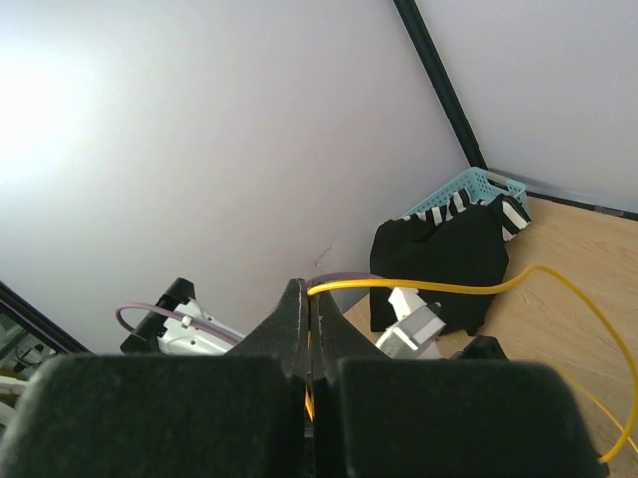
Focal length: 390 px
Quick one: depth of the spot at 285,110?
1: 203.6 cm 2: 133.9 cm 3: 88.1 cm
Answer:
3: 88.1 cm
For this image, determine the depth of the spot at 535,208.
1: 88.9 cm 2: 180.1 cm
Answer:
1: 88.9 cm
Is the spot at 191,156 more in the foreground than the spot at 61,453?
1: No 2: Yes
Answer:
1: No
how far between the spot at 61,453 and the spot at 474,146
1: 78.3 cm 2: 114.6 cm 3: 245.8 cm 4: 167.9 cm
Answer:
2: 114.6 cm
